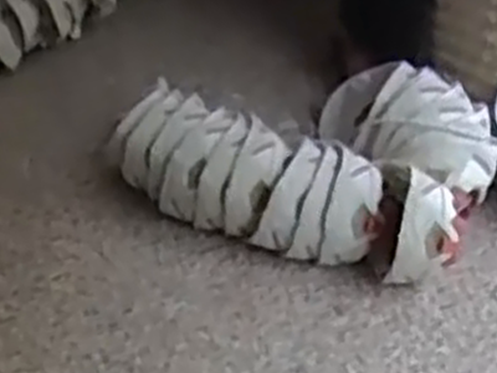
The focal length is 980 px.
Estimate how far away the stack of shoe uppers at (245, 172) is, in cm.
127.9
